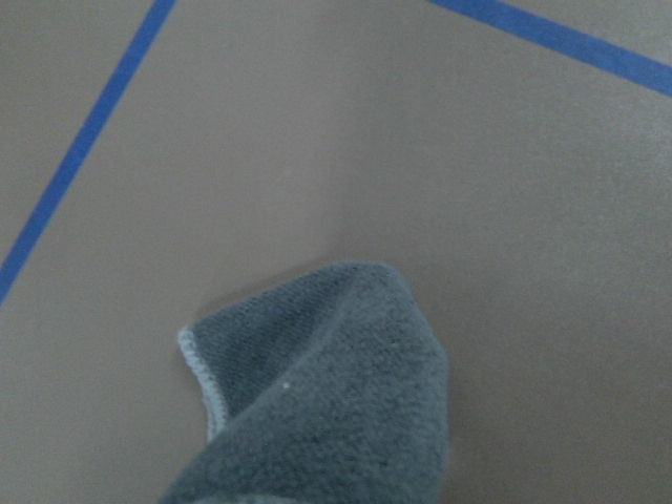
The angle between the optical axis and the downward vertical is 13°.
